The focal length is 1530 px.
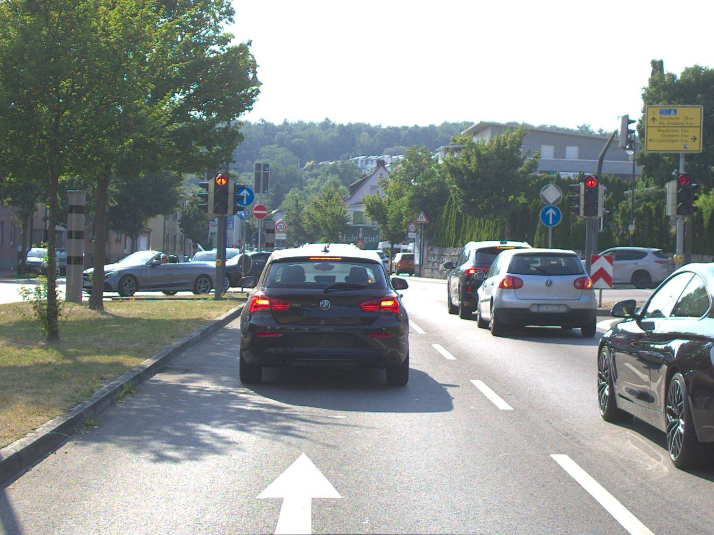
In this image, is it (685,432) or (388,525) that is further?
(685,432)

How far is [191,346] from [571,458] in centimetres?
980

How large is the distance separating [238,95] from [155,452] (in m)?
19.9

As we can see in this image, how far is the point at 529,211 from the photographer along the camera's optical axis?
257ft

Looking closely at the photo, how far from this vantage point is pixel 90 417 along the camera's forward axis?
12017 mm

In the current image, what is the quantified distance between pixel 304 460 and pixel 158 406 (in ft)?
12.0

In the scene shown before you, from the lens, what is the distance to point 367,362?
15264 millimetres

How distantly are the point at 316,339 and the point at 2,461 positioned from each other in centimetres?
612

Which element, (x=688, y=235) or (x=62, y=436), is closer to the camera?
(x=62, y=436)

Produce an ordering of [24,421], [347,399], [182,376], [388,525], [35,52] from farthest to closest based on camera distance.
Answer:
[35,52], [182,376], [347,399], [24,421], [388,525]

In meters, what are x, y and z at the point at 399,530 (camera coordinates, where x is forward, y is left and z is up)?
(8.06, -0.22, -1.38)

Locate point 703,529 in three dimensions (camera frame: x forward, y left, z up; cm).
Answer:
(815, -184, -139)

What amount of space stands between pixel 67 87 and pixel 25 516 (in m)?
11.1

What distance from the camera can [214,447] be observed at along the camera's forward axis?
37.0 ft

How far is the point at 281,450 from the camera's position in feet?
36.2

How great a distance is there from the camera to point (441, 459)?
1079 centimetres

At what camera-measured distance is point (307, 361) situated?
15315 millimetres

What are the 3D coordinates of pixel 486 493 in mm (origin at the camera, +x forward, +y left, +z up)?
(9232, -778, -1355)

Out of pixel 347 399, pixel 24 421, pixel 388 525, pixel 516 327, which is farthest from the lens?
pixel 516 327

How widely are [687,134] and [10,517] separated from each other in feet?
114

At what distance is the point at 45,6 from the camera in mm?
19451

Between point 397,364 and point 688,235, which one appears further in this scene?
point 688,235

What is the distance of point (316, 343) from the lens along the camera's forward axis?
1523cm
